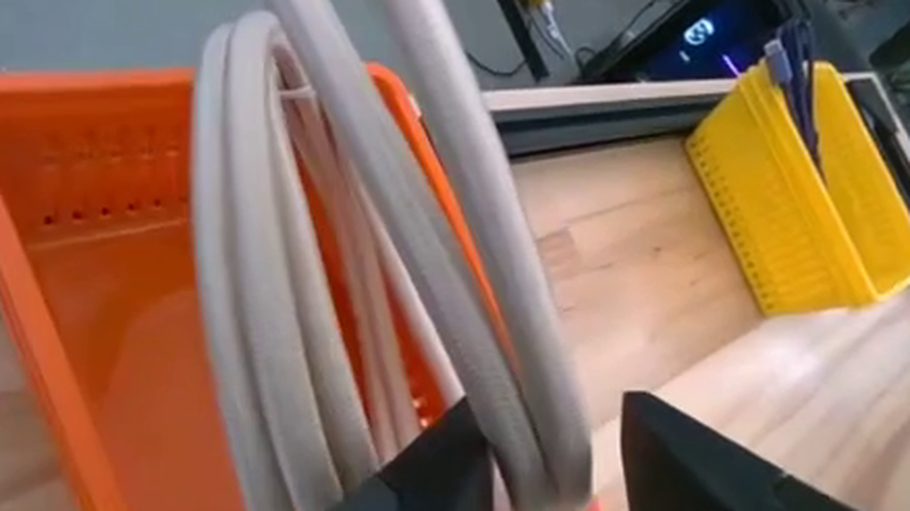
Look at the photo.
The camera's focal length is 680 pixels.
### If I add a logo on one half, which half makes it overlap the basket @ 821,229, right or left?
Right.

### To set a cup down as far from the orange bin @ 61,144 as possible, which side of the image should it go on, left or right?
Right.

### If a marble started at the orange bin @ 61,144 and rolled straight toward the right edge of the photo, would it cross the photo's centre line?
Yes.

